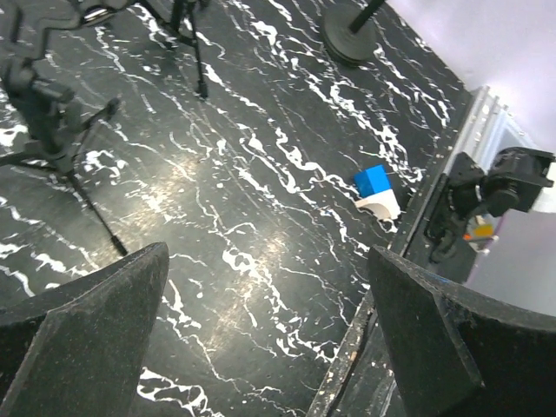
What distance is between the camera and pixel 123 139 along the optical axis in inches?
15.67

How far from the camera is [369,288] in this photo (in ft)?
1.61

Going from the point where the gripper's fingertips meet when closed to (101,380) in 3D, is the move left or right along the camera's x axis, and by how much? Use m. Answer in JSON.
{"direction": "left", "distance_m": 0.045}

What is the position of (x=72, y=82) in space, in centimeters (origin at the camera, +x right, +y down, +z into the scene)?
(-23.0, -14.9, 38.9)

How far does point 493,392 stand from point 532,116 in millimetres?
845

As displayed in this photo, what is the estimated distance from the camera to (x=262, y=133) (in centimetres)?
47.3

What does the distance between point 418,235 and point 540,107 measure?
0.42m

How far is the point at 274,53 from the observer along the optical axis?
509mm

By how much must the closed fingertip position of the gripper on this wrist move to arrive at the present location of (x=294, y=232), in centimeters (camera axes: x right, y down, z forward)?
(3.3, 1.0, 31.2)

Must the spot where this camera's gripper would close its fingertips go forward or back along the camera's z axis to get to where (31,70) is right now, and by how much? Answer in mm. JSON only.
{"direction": "forward", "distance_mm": 41}

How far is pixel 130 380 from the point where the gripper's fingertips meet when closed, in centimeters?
7.0

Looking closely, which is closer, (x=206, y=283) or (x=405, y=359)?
(x=405, y=359)

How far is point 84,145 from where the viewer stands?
14.95 inches

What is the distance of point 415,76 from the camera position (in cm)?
62.7

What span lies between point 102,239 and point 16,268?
3.19 inches

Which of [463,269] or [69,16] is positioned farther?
[463,269]

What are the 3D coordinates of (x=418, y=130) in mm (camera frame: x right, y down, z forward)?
(260, -143, 600)

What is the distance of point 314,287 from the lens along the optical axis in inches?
17.99

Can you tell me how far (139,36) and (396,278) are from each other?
453 millimetres

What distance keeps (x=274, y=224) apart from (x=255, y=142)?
11.6cm

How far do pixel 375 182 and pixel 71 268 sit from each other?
1.312 ft

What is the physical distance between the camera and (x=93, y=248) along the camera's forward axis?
36.2cm

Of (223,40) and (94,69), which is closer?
(94,69)

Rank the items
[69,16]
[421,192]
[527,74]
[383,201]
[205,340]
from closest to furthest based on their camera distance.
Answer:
[69,16], [205,340], [383,201], [421,192], [527,74]

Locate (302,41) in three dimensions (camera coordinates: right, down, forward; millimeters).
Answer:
(49, -269, 536)

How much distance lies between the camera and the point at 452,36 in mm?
646

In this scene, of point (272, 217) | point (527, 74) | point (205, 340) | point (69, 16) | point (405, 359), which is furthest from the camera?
point (527, 74)
